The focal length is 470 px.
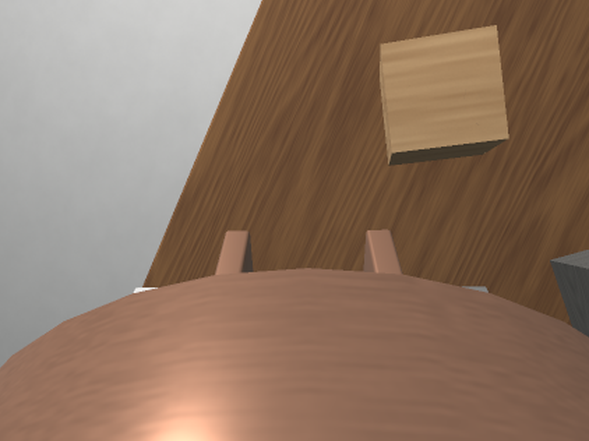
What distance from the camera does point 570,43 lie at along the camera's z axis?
0.232 metres

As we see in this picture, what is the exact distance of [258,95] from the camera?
0.847ft

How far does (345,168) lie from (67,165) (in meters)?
0.864

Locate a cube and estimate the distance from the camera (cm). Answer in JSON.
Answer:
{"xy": [443, 96], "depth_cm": 19.7}

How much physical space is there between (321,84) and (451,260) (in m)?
0.114

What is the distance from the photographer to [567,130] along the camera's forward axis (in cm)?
23.2

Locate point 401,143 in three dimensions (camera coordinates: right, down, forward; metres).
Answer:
(0.045, -0.033, 0.200)

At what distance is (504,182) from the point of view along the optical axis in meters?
0.237

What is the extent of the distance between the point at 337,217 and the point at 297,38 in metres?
0.099

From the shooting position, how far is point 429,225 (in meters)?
0.243

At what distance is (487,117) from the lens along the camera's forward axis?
0.636 feet

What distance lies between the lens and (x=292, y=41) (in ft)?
0.837

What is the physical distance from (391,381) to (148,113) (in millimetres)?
972

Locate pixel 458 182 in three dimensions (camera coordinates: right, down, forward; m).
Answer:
(0.083, -0.020, 0.240)

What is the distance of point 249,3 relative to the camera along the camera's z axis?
0.893m

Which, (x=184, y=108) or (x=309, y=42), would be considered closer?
(x=309, y=42)
